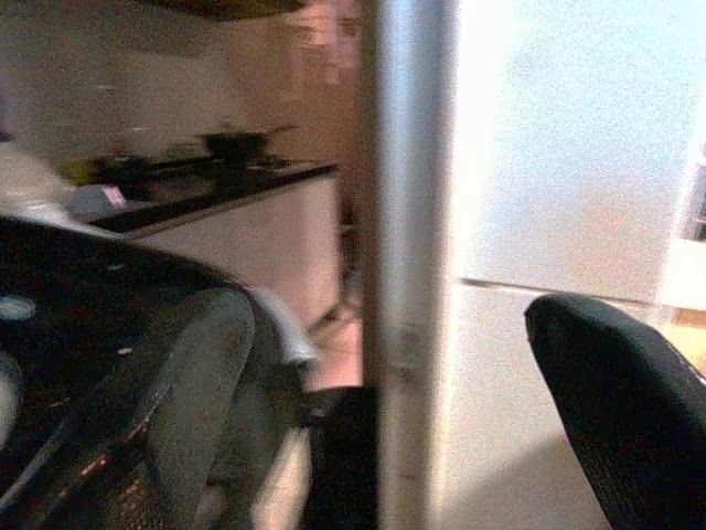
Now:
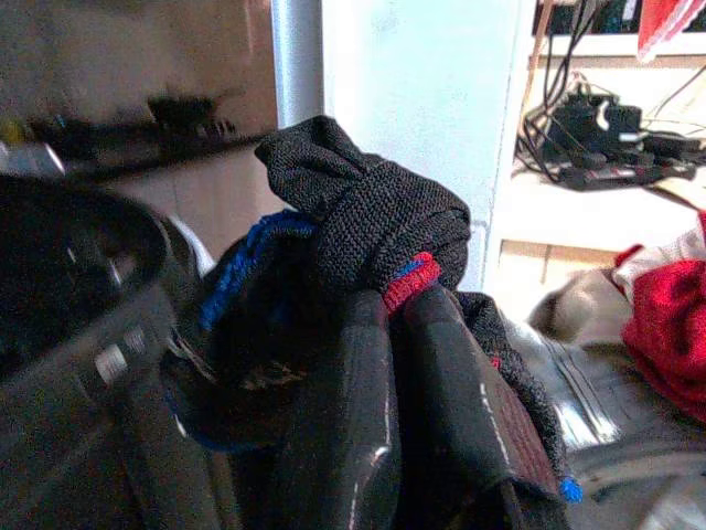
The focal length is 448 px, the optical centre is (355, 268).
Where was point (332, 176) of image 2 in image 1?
moved
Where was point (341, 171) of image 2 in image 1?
moved
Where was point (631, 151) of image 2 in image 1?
out of view
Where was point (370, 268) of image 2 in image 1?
moved
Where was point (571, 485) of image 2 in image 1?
out of view
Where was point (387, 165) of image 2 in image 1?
moved
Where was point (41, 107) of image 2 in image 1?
[105, 146]
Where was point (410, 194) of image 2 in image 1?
moved
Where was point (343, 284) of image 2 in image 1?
moved
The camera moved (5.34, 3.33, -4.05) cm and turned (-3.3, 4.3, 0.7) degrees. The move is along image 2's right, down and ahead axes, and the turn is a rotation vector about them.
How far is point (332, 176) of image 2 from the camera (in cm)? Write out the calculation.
Match in image 1: it moved, so can't triangulate
Depth ≈ 10.8 cm
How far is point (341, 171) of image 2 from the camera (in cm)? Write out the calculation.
Match in image 1: it moved, so can't triangulate
Depth ≈ 10.7 cm
